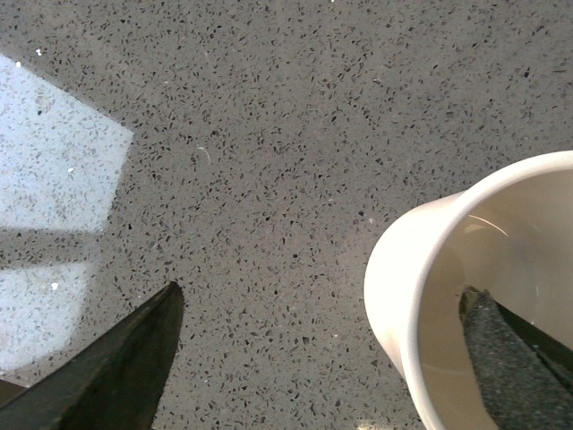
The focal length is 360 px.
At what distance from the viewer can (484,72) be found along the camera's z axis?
0.176m

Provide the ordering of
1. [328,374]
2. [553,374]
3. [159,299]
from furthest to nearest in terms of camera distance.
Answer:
[328,374]
[159,299]
[553,374]

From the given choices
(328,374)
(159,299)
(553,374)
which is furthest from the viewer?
(328,374)

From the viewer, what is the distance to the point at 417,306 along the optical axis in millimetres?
83

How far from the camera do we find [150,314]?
83 millimetres

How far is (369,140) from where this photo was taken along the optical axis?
175 millimetres

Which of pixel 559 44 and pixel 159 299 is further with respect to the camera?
pixel 559 44

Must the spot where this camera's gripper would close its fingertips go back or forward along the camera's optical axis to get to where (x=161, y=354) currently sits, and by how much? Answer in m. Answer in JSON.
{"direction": "back", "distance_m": 0.021}

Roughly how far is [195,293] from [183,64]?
0.117 meters

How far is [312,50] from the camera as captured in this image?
0.181 metres

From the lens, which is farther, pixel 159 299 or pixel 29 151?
pixel 29 151

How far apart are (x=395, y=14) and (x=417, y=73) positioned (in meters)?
0.034

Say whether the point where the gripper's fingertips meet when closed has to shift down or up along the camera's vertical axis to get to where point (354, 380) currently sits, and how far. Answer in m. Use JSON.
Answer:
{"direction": "down", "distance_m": 0.053}

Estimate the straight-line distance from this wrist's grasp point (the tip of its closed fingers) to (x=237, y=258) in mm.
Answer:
78

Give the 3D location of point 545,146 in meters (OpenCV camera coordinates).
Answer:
(0.125, -0.035, 0.170)

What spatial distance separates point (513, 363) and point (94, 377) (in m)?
0.084

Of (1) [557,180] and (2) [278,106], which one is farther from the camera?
(2) [278,106]

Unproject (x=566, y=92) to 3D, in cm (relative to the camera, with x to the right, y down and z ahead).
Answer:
(13.7, -6.2, 17.3)

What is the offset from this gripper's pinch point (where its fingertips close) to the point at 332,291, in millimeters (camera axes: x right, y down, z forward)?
(13, 13, 68)

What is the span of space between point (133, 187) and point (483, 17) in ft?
0.642

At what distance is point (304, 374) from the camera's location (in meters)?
0.167

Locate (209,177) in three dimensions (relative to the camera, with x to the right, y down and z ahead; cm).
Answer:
(-3.8, -2.1, 17.7)

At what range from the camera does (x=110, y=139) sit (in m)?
0.182

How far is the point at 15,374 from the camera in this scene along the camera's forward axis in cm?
17.4

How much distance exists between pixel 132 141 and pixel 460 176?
163mm

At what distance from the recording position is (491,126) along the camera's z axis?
17.3cm

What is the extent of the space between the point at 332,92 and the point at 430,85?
4.8 centimetres
